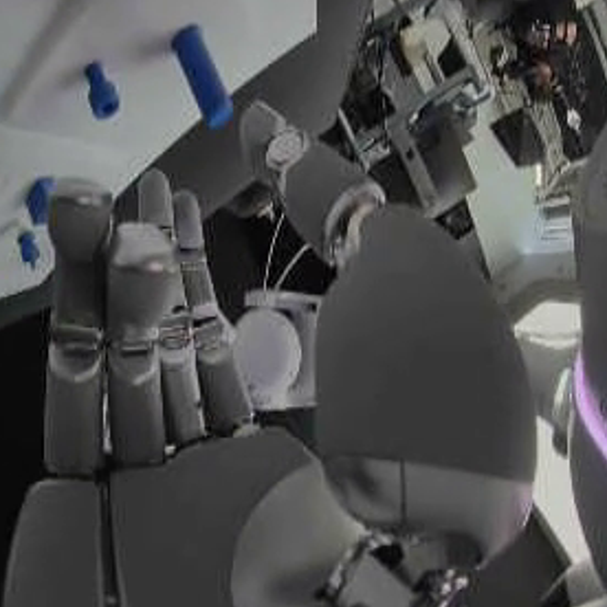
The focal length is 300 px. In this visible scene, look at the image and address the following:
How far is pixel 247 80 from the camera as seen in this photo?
0.690ft

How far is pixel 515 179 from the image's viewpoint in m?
2.62

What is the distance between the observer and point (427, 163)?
1.18 meters

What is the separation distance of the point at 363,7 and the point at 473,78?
1140mm

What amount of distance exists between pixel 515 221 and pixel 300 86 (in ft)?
11.22

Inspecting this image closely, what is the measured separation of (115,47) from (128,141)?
9.1 centimetres

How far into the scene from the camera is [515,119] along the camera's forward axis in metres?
2.19

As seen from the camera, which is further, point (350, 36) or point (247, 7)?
point (350, 36)

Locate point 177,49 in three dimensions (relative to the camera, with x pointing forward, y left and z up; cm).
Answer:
(11.2, 5.9, 9.9)

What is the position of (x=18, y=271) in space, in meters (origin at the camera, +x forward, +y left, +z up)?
(0.199, 0.273, 0.016)

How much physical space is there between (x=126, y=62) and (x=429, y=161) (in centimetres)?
131.1

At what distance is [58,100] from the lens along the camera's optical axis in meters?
0.09

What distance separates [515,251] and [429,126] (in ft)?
8.26

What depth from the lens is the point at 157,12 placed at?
9.2 centimetres

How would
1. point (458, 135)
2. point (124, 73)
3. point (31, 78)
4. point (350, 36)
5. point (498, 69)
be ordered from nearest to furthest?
point (31, 78) < point (124, 73) < point (350, 36) < point (458, 135) < point (498, 69)

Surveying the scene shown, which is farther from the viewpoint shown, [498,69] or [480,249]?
[480,249]

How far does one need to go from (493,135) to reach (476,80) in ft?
6.51

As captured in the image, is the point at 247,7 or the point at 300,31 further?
the point at 300,31

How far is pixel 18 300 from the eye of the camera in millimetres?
260

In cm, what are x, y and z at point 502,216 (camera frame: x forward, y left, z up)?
(275.7, -215.8, 67.5)

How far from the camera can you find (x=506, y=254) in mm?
2897

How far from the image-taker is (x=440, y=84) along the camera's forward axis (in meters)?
1.06

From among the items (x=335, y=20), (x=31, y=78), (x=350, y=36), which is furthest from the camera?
(x=350, y=36)
